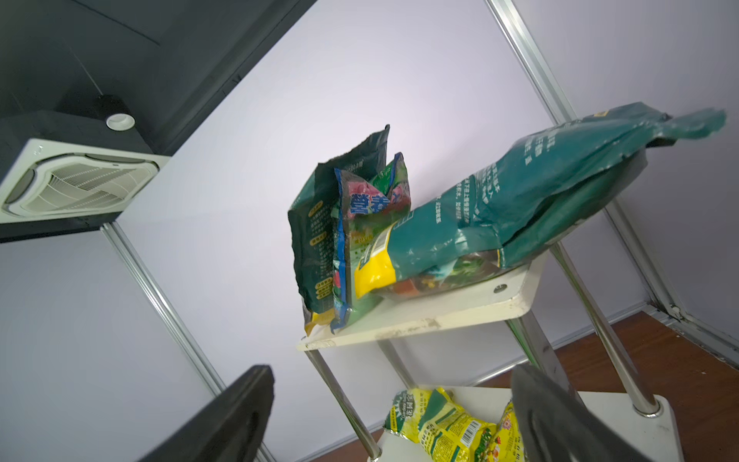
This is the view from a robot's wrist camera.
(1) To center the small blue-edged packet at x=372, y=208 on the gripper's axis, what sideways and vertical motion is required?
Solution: left 0.7 centimeters, then down 4.3 centimeters
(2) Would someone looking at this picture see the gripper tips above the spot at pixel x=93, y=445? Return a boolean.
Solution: true
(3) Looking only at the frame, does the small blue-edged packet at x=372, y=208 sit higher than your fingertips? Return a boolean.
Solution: true
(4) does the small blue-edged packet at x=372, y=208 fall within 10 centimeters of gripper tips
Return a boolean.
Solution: false
